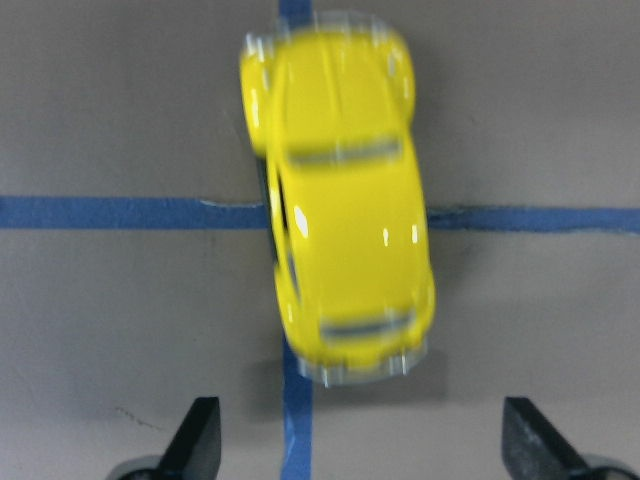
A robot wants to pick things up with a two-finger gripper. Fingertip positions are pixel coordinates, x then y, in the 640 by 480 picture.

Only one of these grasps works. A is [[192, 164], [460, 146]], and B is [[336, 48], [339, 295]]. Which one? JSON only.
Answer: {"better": "A", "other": "too_narrow"}

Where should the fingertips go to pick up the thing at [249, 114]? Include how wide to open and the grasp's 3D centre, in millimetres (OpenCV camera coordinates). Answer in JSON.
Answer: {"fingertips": [[236, 214], [432, 184]], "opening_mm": 63, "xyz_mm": [4, -13, 146]}

